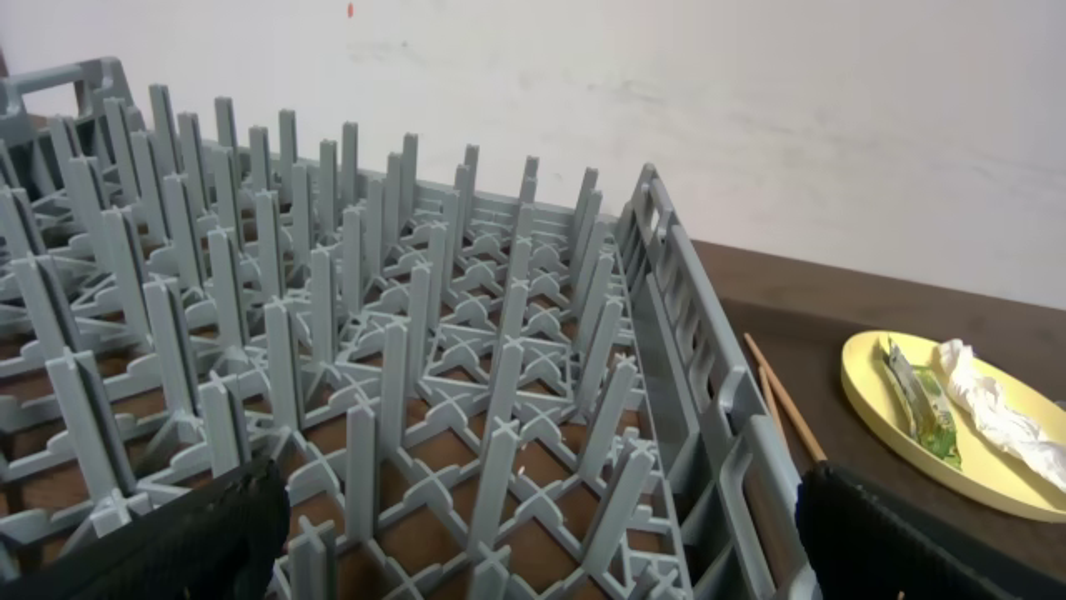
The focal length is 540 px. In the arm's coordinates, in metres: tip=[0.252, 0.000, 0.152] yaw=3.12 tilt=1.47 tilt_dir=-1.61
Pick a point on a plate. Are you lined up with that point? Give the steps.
Plate: pixel (993, 480)
Spot straight below the gripper: below the image
Gap right in the image ≈ 0.344 m
Gap up in the image ≈ 0.179 m
Image right, in the arm's axes = (cos(yaw), sin(yaw)) = (cos(3.12), sin(3.12)) = (-1.000, 0.022)
Image up, in the arm's axes = (-sin(yaw), cos(yaw)) = (-0.022, -1.000)
Move = gap right * image right + gap up * image up = 0.344 * (-1.000, 0.022) + 0.179 * (-0.022, -1.000) = (-0.348, -0.171) m
New position = tip + move = (0.252, 0.000) + (-0.348, -0.171) = (-0.096, -0.171) m
Distance to move = sqrt((-0.348)^2 + (-0.171)^2) = 0.388 m
Lined up (within 0.02 m)? 0.388 >= 0.02, so no
